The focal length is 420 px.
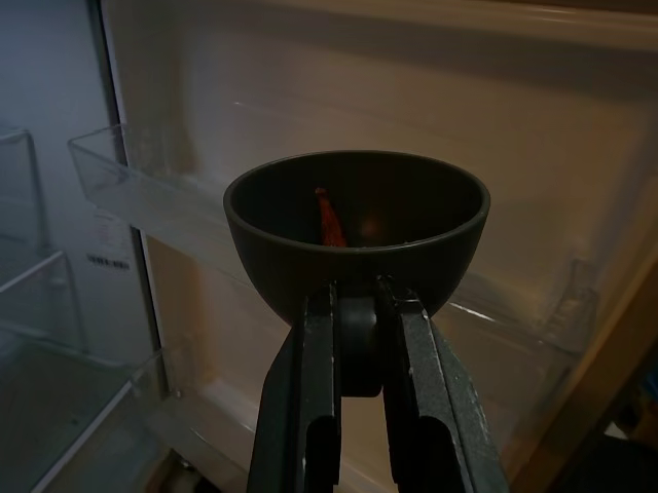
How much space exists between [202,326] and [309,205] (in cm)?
43.1

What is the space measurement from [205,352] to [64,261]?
23.4 cm

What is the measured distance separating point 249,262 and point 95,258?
535 millimetres

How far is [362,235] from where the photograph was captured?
204 mm

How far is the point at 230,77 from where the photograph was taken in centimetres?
37.9

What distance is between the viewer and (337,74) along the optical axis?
0.324 m

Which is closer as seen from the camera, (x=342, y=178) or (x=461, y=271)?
(x=461, y=271)

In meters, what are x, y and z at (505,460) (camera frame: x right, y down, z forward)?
(0.149, 0.185, 0.352)

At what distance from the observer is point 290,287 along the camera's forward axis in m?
0.125

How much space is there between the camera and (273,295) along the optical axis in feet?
0.444

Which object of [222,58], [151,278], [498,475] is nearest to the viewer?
[498,475]

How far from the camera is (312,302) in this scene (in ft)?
0.310

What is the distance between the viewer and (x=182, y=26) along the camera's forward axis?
375 millimetres

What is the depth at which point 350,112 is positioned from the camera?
334mm

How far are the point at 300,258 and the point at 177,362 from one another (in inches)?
22.75

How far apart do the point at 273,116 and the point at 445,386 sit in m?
0.342

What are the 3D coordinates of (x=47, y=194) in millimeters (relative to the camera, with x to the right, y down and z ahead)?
(-372, -65, 544)

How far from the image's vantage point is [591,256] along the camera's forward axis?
0.275 meters

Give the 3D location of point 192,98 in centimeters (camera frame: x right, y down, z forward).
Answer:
(-13.5, -14.2, 40.5)

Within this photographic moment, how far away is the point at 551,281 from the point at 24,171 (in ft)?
2.000

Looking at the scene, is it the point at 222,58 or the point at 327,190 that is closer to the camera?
the point at 327,190

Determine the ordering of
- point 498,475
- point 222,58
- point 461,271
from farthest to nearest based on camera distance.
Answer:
point 222,58 > point 461,271 > point 498,475

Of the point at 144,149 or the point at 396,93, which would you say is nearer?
the point at 396,93
